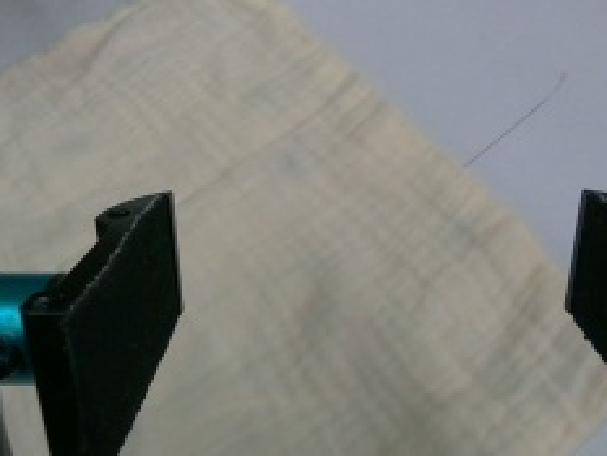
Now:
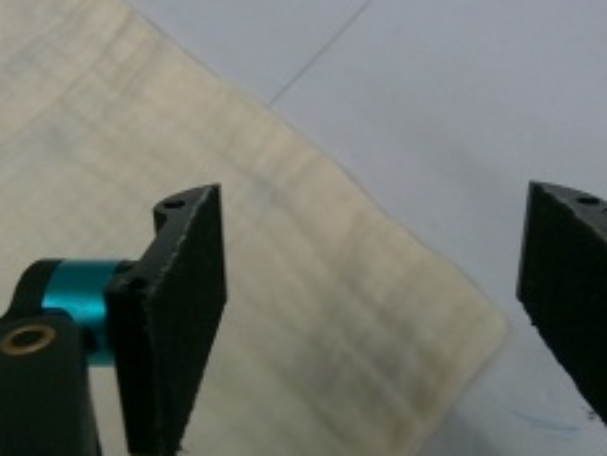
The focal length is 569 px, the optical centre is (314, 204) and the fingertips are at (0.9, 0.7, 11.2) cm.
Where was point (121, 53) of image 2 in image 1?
[344, 105]
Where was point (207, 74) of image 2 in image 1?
[418, 134]
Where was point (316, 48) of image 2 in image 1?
[506, 128]
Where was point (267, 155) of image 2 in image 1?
[467, 206]
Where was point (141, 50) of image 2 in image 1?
[363, 106]
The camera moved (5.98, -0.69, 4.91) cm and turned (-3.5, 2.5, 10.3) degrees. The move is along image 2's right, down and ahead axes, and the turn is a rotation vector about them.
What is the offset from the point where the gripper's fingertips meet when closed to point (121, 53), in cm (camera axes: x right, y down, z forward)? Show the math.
In image 1: (344, 105)
Lens distortion: small
With the camera's turn undone = (344, 105) rotated by (3.5, -2.5, -10.3) degrees = (298, 67)
Shift in x = 298 - 121 = 177 px
Pixels from centre = 298 - 314 = -16 px
Depth = (focal length * move right - pixels from centre * move ahead) / shift = (569 * 5.98 - (-16) * 4.91) / 177 = (3402.62 - (-78.56)) / 177 = 3481.18 / 177 = 19.7 cm
Right of the camera = (x - centre x) * depth / focal length = (121 - 314) * 19.7 / 569 = -6.7 cm
Down from the camera = (y - centre y) * depth / focal length = (53 - 204) * 19.7 / 569 = -5.2 cm
Offset = (right, down, depth) - fingertips = (-6.7, -5.2, 19.7) - (0.9, 0.7, 11.2) = (-7.6, -5.9, 8.5) cm
Would closing now pinch that exact spot? no
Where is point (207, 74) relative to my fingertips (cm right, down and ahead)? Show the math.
In image 1: (418, 134)
Lens distortion: small
With the camera's turn undone = (418, 134) rotated by (3.5, -2.5, -10.3) degrees = (376, 84)
Shift in x = 376 - 207 = 169 px
Pixels from centre = 376 - 314 = 62 px
Depth = (focal length * move right - pixels from centre * move ahead) / shift = (569 * 5.98 - 62 * 4.91) / 169 = (3402.62 - 304.42) / 169 = 3098.2 / 169 = 18.3 cm
Right of the camera = (x - centre x) * depth / focal length = (207 - 314) * 18.3 / 569 = -3.4 cm
Down from the camera = (y - centre y) * depth / focal length = (74 - 204) * 18.3 / 569 = -4.2 cm
Offset = (right, down, depth) - fingertips = (-3.4, -4.2, 18.3) - (0.9, 0.7, 11.2) = (-4.3, -4.9, 7.1) cm
Would closing now pinch that exact spot? no
